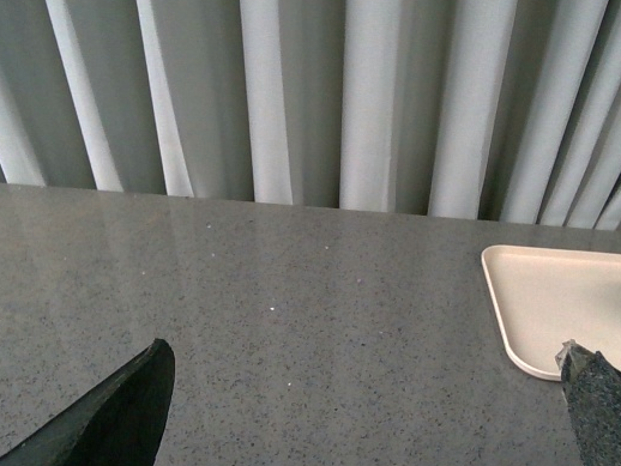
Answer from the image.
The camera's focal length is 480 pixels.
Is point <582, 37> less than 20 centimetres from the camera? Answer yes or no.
No.
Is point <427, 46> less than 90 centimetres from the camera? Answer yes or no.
Yes.
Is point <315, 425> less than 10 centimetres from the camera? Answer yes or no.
No.
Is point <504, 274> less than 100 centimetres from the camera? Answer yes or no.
Yes.
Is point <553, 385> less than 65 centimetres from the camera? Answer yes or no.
Yes.
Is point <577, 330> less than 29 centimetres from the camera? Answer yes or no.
No.
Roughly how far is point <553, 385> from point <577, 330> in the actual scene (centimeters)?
9.2 centimetres.
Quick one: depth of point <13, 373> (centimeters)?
41.3 centimetres.
